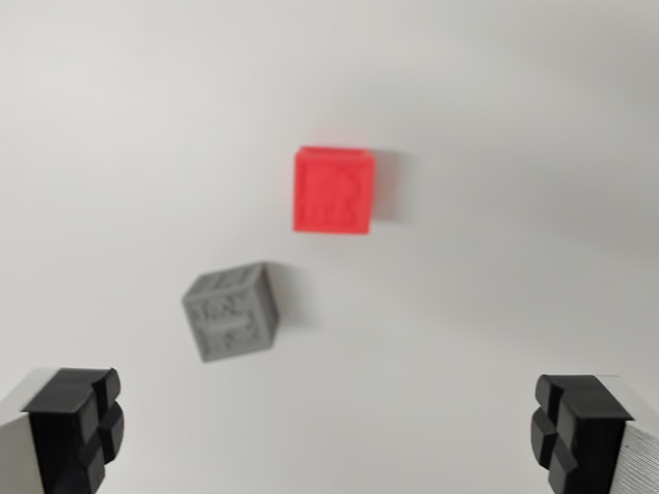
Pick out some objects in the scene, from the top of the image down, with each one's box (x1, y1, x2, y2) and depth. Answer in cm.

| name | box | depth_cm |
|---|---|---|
| red cube | [293, 147, 375, 234] | 35.6 |
| gray cube | [182, 262, 279, 361] | 38.1 |

